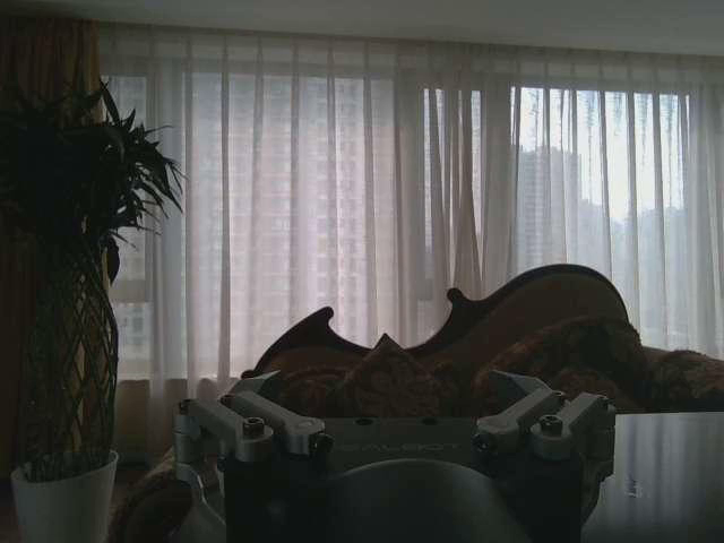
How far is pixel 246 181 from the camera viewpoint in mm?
2365

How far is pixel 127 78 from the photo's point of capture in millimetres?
2308

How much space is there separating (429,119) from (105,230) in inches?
67.52

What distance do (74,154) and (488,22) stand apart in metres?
1.878

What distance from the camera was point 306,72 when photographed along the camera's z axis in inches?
94.58

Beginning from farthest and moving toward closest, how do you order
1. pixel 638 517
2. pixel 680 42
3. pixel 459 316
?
pixel 680 42 → pixel 459 316 → pixel 638 517

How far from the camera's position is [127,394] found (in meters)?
2.303

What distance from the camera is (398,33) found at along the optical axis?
89.25 inches

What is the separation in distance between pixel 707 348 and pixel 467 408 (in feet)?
6.446

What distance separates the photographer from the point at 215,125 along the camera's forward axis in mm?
2351

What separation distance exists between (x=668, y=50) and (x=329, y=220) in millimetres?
2064

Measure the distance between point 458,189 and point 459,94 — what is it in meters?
0.543

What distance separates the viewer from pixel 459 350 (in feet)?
6.027

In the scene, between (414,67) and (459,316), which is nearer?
(459,316)

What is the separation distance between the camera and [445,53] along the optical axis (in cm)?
249.0

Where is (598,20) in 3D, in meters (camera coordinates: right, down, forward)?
(1.127, -1.209, 2.083)

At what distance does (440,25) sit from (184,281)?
5.988 ft

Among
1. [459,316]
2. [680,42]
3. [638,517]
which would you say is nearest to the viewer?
[638,517]

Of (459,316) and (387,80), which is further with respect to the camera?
(387,80)

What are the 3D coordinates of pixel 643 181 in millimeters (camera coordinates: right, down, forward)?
(1657, -555, 2585)

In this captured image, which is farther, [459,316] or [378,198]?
[378,198]

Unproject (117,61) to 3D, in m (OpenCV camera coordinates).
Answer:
(-1.273, -1.118, 2.302)

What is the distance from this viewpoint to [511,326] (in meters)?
1.835
